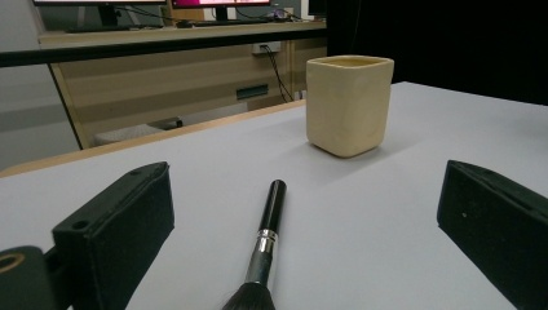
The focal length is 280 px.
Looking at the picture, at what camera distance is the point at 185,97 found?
57.79 inches

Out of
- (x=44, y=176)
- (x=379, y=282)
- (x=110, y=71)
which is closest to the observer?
(x=379, y=282)

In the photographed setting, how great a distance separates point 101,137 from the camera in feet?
4.48

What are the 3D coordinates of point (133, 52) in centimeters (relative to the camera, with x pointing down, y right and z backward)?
(-36.8, -50.4, -99.7)

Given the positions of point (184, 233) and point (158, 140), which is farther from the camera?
point (158, 140)

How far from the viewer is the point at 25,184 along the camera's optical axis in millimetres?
319

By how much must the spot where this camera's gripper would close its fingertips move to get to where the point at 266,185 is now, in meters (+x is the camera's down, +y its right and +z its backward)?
(0.025, -0.018, -0.185)

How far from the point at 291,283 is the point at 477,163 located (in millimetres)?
273

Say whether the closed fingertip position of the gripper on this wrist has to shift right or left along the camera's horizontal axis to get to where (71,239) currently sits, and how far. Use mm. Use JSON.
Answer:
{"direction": "left", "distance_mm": 50}

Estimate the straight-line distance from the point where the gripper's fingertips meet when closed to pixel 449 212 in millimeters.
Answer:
54

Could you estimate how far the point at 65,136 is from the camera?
3.955 ft

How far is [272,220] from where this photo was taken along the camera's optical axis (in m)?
0.22

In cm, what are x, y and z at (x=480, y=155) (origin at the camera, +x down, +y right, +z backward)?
(0.1, 25.1, -33.9)

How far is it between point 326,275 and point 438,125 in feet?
1.14

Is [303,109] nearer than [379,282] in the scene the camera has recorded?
No

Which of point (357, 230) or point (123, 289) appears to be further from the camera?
point (357, 230)

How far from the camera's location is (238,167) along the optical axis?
33.7 cm

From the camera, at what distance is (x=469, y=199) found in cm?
8.1

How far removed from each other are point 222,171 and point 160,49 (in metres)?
0.90

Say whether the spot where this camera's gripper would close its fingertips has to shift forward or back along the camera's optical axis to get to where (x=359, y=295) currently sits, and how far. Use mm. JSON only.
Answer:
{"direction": "forward", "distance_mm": 64}

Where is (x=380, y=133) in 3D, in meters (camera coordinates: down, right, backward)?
(-0.027, 0.133, -0.352)

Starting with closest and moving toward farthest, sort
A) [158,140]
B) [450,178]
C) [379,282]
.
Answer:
[450,178], [379,282], [158,140]

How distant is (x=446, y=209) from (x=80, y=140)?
149.4 centimetres

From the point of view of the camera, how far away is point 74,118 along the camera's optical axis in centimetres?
122.0

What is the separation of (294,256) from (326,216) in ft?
0.18

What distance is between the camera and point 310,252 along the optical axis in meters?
0.21

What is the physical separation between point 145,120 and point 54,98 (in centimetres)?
37.1
